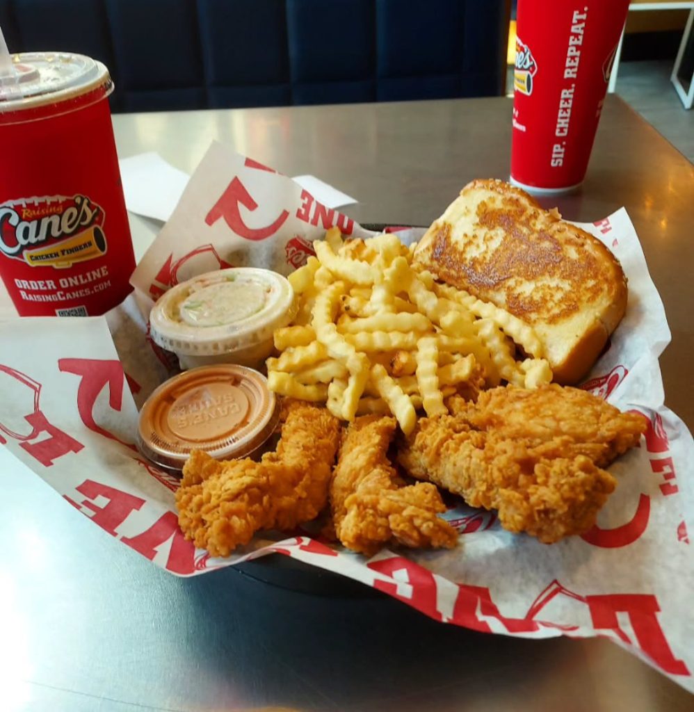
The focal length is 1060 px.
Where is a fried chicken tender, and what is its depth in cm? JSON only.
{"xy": [526, 456], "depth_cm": 41.7}
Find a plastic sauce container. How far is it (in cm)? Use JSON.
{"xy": [223, 317], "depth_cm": 54.2}
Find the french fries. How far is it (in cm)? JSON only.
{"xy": [393, 336], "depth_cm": 48.9}
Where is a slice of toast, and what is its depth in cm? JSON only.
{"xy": [530, 270], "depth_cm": 53.7}
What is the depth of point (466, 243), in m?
0.564
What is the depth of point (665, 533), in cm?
41.0
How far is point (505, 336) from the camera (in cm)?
51.4
